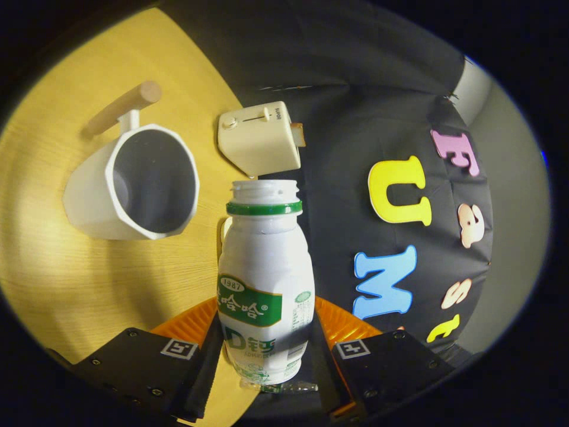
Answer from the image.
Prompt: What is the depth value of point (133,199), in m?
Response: 0.150

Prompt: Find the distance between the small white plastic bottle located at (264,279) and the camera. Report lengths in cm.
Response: 8.2

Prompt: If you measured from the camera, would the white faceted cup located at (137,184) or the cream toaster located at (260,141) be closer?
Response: white faceted cup

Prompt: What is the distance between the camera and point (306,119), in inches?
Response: 32.6

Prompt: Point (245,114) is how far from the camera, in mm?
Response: 381

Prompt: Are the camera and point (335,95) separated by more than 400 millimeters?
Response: Yes.

